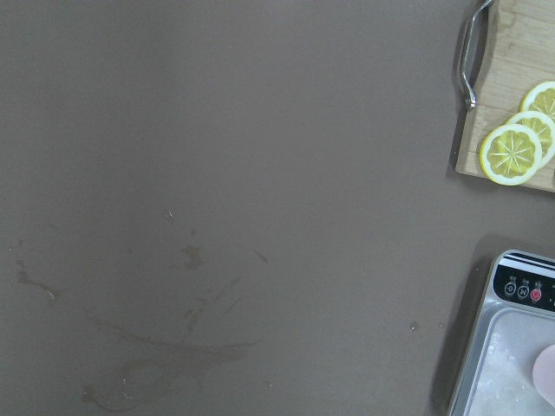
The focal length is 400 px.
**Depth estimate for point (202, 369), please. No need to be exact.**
The depth is 388mm.

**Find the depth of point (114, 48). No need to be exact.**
Close to 350mm.

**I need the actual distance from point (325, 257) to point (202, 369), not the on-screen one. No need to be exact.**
I get 160mm.

